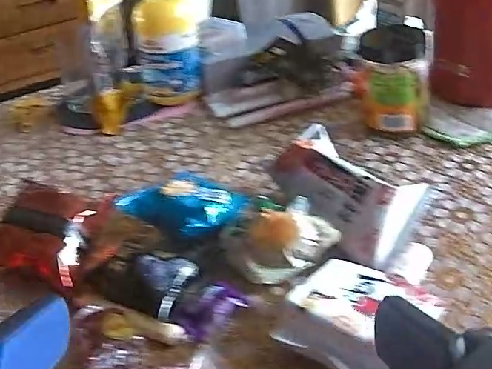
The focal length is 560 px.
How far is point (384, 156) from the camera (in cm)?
44.2
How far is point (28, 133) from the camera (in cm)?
56.3
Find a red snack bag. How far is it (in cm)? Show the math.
Location: (44, 235)
Edge pixels: (35, 277), (64, 192)
Span in the image = √((64 − 35)² + (277 − 192)²) = 90 px
True span ≈ 6.1 cm
Distance = focal length × true span / span in the image = 560 × 6.1 / 90 = 38.0 cm
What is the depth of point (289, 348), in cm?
27.0
